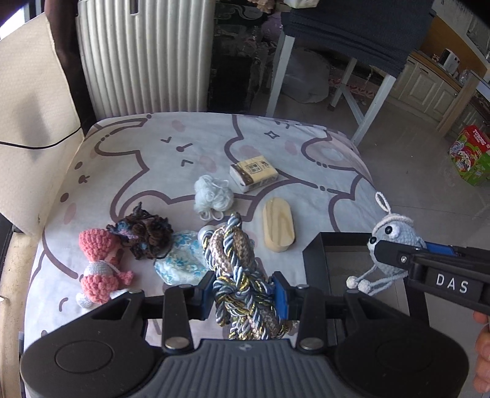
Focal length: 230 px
After turning the image 90 degrees counterclockwise, is the floral pouch above or below the wooden oval block at x=278, y=226?
1) above 2) below
Answer:
2
Taking the top-left corner as the origin, which would have the minimum y pixel coordinate, the pale yarn ball or the pink crochet doll?
1) the pink crochet doll 2) the pale yarn ball
Answer:
2
Which direction, left or right, is a sideways-moving arm going if it passes over the tissue pack before the pink crochet doll?
1) left 2) right
Answer:
1
In the camera image, which one lacks the other on its left side: the pink crochet doll or the pale yarn ball?
1) the pale yarn ball 2) the pink crochet doll
Answer:
2
In the image, which direction should the floral pouch be nudged to increase its distance from the wooden oval block at x=278, y=226, left or right?
1) right 2) left
Answer:
2
Suppose a sound pulse were emitted from the camera. Which would it hit sooner, the pink crochet doll or the tissue pack?
1) the tissue pack 2) the pink crochet doll
Answer:
2
